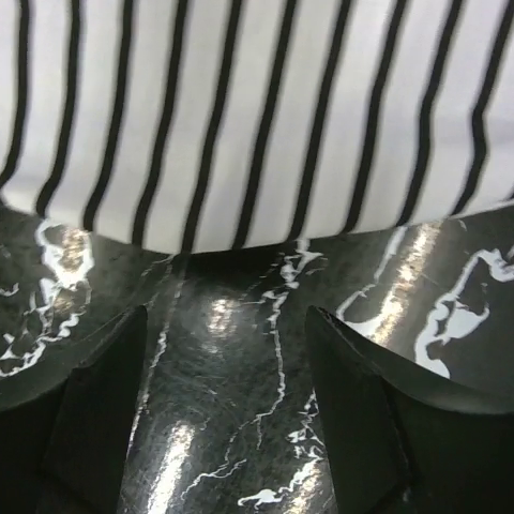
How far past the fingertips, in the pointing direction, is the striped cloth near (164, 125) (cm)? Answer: Around 6.1 cm to go.
